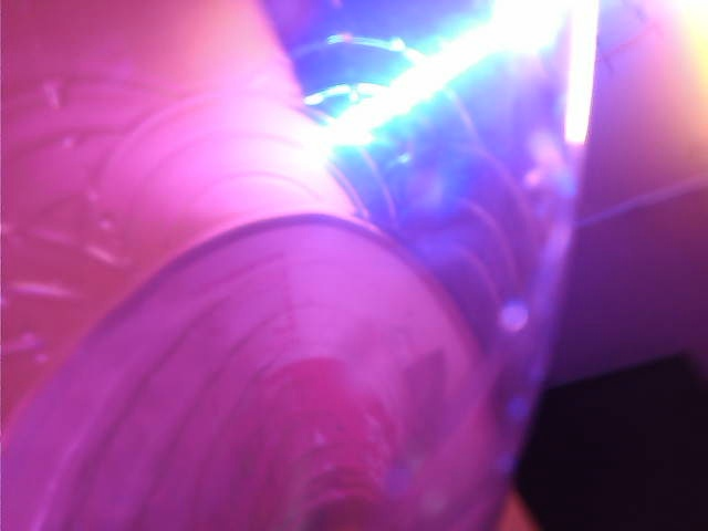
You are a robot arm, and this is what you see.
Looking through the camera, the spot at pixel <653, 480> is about 52.5 inches away.
